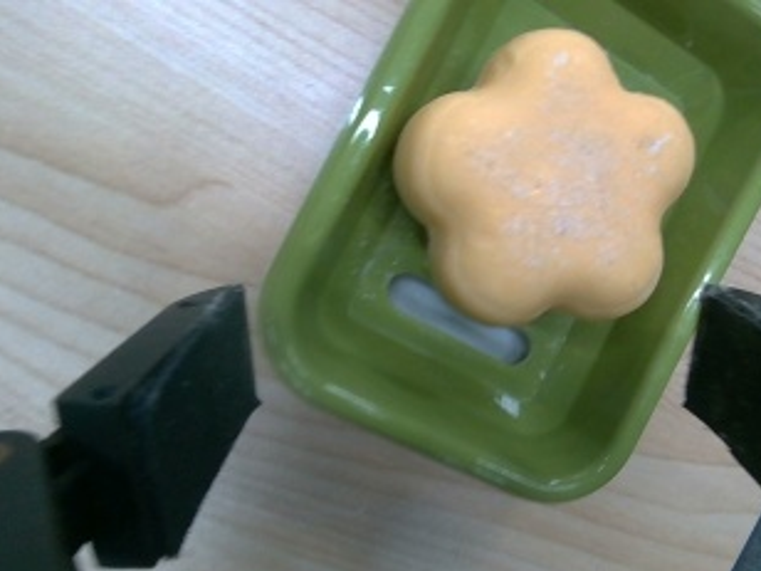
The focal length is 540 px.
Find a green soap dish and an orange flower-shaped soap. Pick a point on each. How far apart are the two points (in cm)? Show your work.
Green soap dish: at (534, 421), depth ≈ 14.5 cm
Orange flower-shaped soap: at (544, 156), depth ≈ 9.9 cm
Difference across the image ≈ 6.0 cm
Depth difference = 14.5 - 9.9 = 4.6 cm
Straight-line distance = √(difference across the image² + depth difference²) = √(6.0² + 4.6²) = 7.6 cm
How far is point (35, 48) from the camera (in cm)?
12.8
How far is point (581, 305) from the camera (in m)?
0.116
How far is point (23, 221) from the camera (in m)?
0.133
